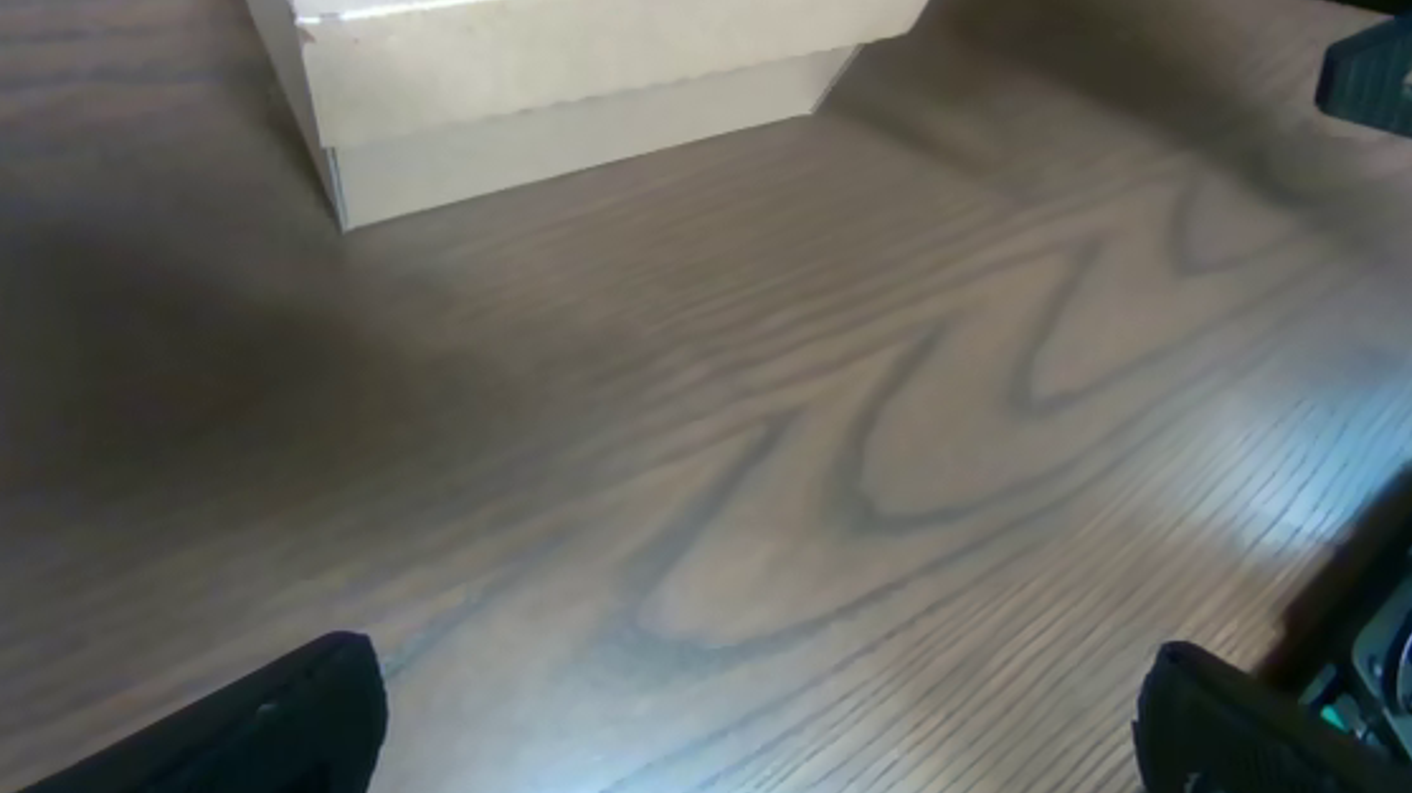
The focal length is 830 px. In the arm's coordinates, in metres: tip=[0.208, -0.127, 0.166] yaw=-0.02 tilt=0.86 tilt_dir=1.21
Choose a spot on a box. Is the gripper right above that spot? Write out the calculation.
Box: pixel (500, 59)
Where the gripper would land: (539, 678)
Error right in the picture ≈ -0.036 m
Error up in the picture ≈ 0.146 m
Picture right, in the arm's axes = (cos(yaw), sin(yaw)) = (cos(-0.02), sin(-0.02)) = (1.000, -0.020)
Picture up, in the arm's axes = (-sin(yaw), cos(yaw)) = (0.020, 1.000)
Move = error right × picture right + error up × picture up = -0.036 × (1.000, -0.020) + 0.146 × (0.020, 1.000) = (-0.033, 0.147) m
New position = tip + move = (0.208, -0.127) + (-0.033, 0.147) = (0.175, 0.020) m
Length of the move = √((-0.033)² + 0.147²) = 0.151 m
Lined up (within 0.02 m)? 0.151 ≥ 0.02, so no
